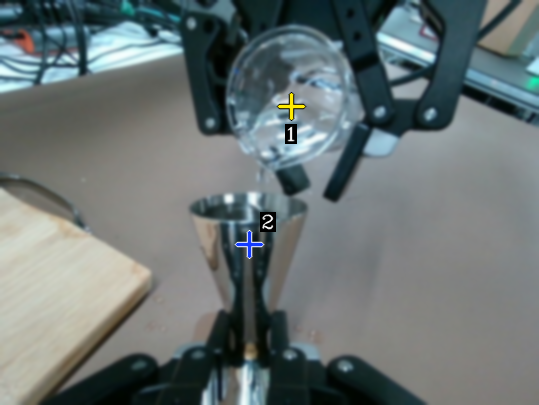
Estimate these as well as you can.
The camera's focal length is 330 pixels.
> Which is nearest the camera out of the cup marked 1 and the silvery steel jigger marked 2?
That would be the silvery steel jigger.
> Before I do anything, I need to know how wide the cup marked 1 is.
About 6.4 cm, judging by the image.
